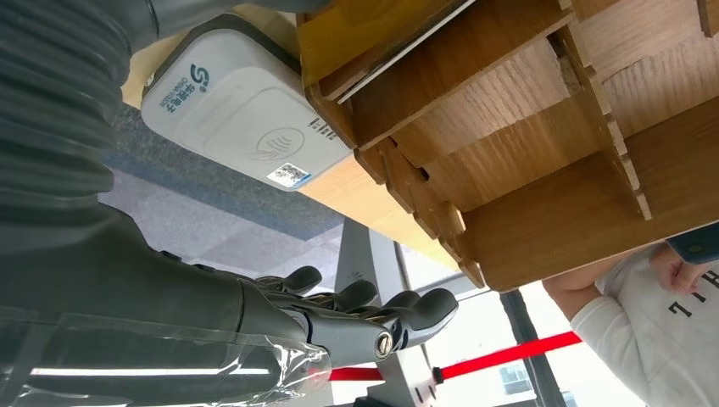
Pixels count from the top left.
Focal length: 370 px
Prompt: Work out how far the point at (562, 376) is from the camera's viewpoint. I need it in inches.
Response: About 119.5 in

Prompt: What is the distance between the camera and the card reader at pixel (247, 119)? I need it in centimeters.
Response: About 21.2 cm

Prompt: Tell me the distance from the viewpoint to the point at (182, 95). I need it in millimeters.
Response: About 192 mm

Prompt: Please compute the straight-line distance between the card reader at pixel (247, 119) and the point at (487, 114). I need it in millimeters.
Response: About 134 mm

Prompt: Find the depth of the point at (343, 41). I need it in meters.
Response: About 0.159 m

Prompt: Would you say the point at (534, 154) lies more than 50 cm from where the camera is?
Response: No

